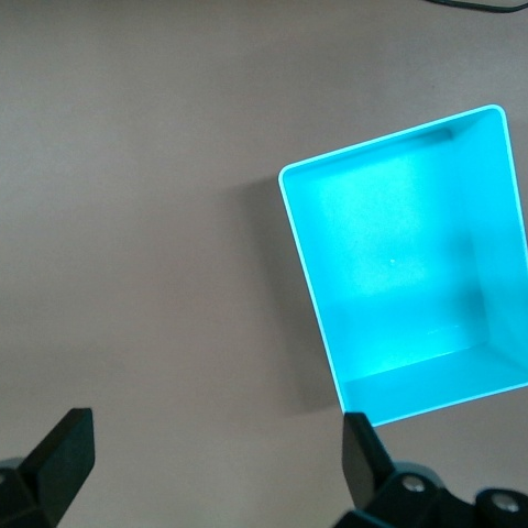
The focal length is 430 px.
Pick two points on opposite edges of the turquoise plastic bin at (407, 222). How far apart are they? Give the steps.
Actual span ≈ 25.4 cm
Edge pixels: (312, 298), (525, 240)
Span in pixels = √((525 − 312)² + (298 − 240)²) = 221 px
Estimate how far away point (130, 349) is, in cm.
58.8
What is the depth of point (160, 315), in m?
0.578
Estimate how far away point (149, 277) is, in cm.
56.8
